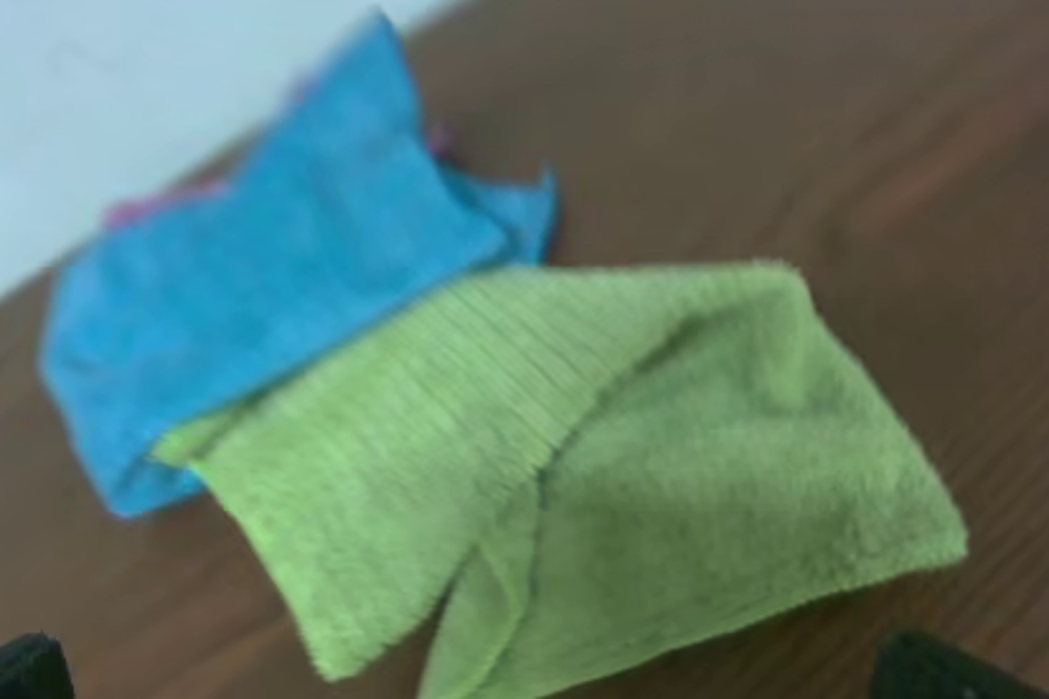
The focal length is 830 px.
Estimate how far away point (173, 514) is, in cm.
33.2
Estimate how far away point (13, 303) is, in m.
0.493
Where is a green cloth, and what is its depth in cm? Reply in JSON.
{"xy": [600, 453], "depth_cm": 26.3}
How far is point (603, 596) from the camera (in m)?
0.241
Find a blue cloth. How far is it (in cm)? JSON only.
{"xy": [209, 296], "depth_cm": 32.0}
